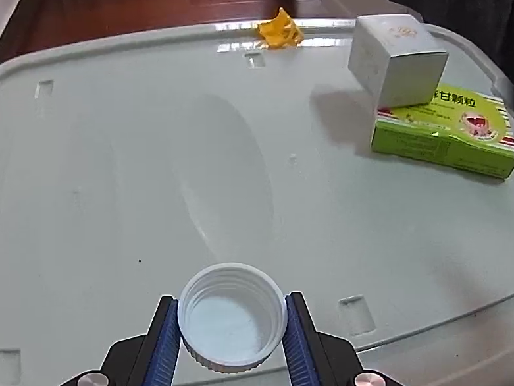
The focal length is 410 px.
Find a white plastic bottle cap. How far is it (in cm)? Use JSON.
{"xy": [232, 320], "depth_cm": 11.4}
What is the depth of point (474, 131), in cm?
31.1
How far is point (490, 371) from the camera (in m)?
0.212
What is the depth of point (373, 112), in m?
0.332
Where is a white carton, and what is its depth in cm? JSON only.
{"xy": [399, 60], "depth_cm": 28.3}
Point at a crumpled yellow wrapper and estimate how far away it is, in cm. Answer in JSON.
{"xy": [278, 31], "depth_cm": 43.2}
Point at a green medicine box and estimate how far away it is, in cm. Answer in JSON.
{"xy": [448, 130], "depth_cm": 31.2}
